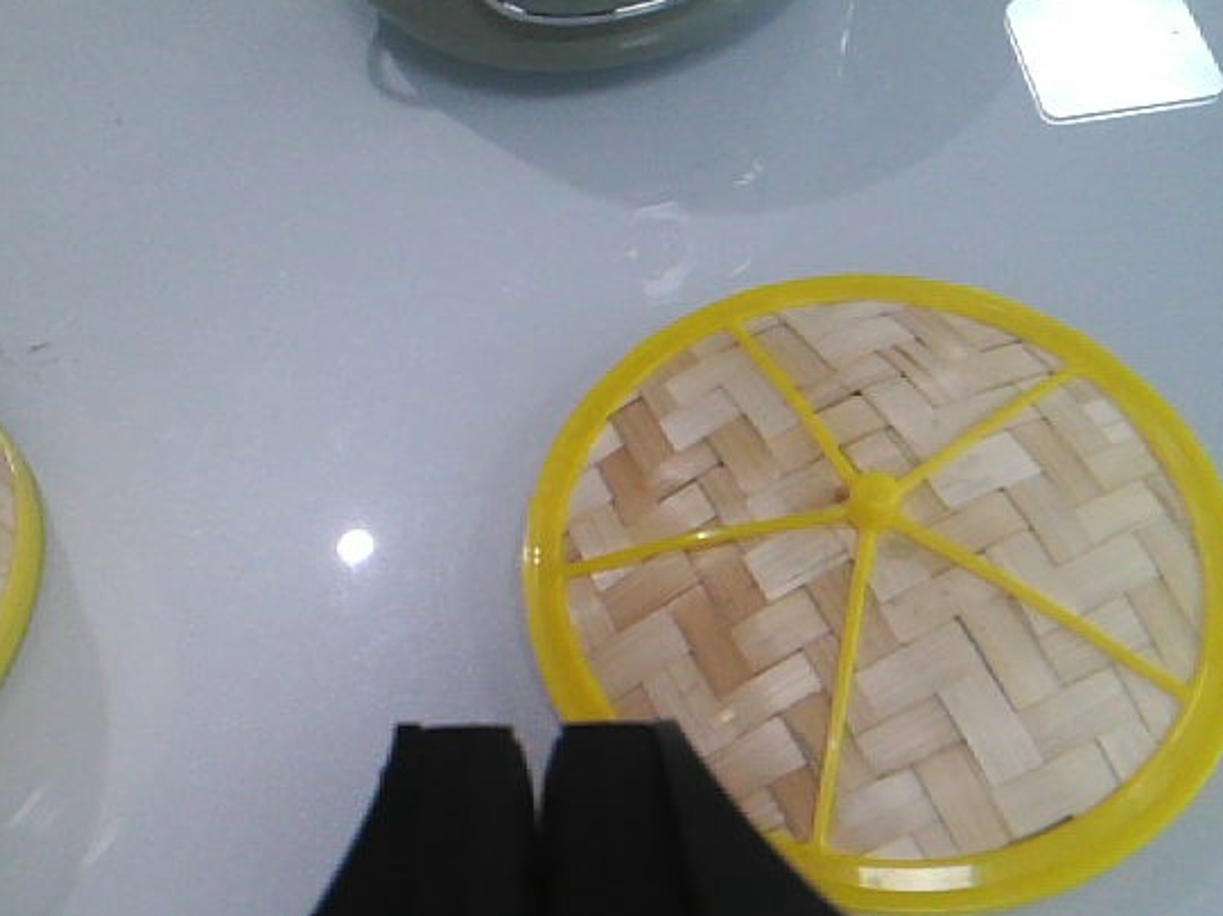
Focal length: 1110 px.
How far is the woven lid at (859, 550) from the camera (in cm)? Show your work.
Actual span ≈ 21.9 cm
Endpoints: (604, 378), (1201, 781)
Span in pixels = √((1201 - 604)² + (781 - 378)²) = 720 px
Depth = focal length × actual span / span in pixels = 1110 × 21.9 / 720 = 33.8 cm
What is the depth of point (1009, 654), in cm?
31.7
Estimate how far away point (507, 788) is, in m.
0.10
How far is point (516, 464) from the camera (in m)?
0.41
